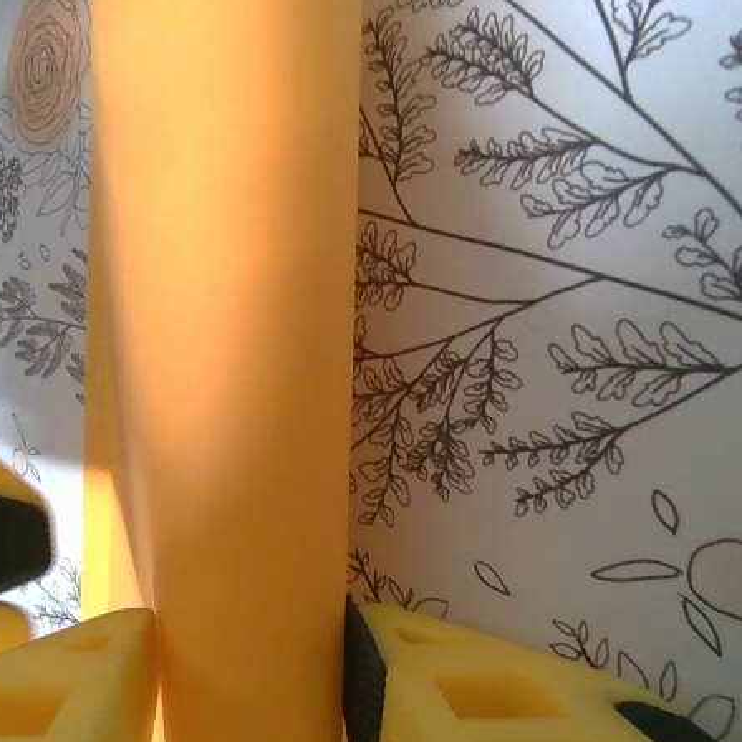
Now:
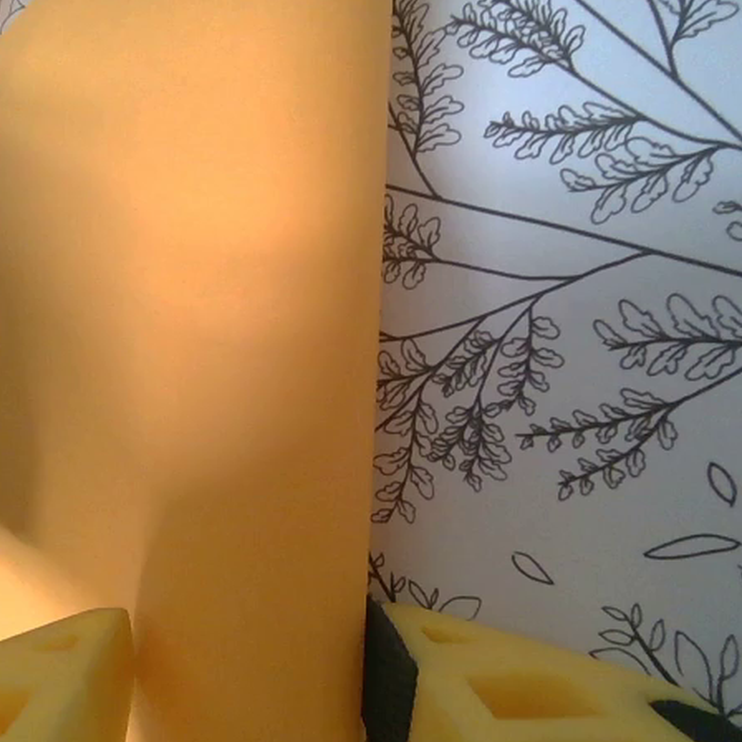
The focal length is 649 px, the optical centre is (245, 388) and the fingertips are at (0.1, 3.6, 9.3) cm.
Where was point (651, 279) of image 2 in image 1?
[602, 304]
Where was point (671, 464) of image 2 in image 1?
[617, 488]
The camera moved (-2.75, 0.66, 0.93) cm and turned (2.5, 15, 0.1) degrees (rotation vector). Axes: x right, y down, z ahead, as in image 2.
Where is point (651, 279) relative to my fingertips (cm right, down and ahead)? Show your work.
Same point in image 1: (602, 304)
Lens distortion: small
With the camera's turn undone = (602, 304) rotated by (-2.5, -15, -0.1) degrees = (403, 339)
Shift in x = 403 - 651 = -248 px
Pixels from centre = 403 - 245 = 158 px
Depth = (focal length * move right - pixels from centre * move ahead) / shift = (649 * (-2.75) - 158 * 0.93) / (-248) = (-1784.75 - 146.94) / (-248) = -1931.69 / (-248) = 7.8 cm
Right of the camera = (x - centre x) * depth / focal length = (651 - 245) * 7.8 / 649 = 4.9 cm
Down from the camera = (y - centre y) * depth / focal length = (279 - 388) * 7.8 / 649 = -1.3 cm
From the fingertips = (right, down, depth) - fingertips = (4.9, -1.3, 7.8) - (0.1, 3.6, 9.3) = (4.8, -4.9, -1.5) cm
Between the fingers? no
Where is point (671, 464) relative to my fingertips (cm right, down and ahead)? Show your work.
Same point in image 1: (617, 488)
Lens distortion: small
With the camera's turn undone = (617, 488) rotated by (-2.5, -15, -0.1) degrees = (419, 505)
Shift in x = 419 - 671 = -252 px
Pixels from centre = 419 - 245 = 174 px
Depth = (focal length * move right - pixels from centre * move ahead) / shift = (649 * (-2.75) - 174 * 0.93) / (-252) = (-1784.75 - 161.82) / (-252) = -1946.57 / (-252) = 7.7 cm
Right of the camera = (x - centre x) * depth / focal length = (671 - 245) * 7.7 / 649 = 5.1 cm
Down from the camera = (y - centre y) * depth / focal length = (464 - 388) * 7.7 / 649 = 0.9 cm
From the fingertips = (right, down, depth) - fingertips = (5.1, 0.9, 7.7) - (0.1, 3.6, 9.3) = (5.0, -2.7, -1.6) cm
Between the fingers? no
